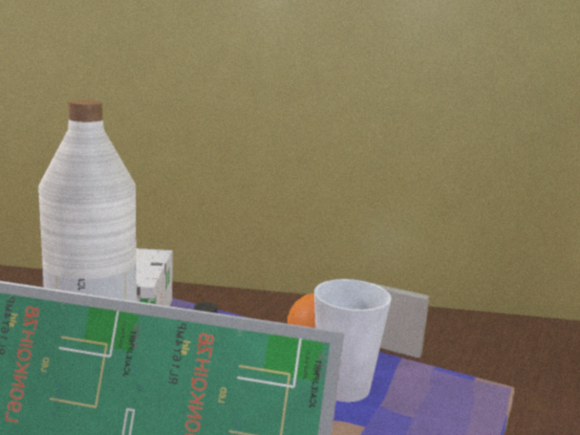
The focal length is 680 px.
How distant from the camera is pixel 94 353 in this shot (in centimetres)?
52.9

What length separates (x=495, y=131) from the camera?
2.849 meters

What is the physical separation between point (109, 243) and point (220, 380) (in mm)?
191

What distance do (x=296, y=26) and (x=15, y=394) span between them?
8.092ft

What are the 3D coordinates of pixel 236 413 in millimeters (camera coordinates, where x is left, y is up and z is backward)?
(40, -145, -504)

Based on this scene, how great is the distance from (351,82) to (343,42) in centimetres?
16.7

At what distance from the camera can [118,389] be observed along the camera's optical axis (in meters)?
0.521

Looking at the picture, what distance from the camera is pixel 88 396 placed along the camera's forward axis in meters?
0.524

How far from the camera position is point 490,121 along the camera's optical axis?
2840mm

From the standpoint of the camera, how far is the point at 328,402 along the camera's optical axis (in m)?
0.495

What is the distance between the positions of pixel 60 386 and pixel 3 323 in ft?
0.233

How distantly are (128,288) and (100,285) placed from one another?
3.3cm

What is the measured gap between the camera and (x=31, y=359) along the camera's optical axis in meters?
0.536

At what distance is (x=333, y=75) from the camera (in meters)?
2.849

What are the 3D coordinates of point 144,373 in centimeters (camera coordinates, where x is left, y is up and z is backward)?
(11.1, -11.9, -52.0)

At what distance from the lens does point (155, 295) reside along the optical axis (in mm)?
824

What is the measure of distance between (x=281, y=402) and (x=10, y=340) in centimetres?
22.3

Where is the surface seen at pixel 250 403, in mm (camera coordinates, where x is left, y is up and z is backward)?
(29, -138, -503)
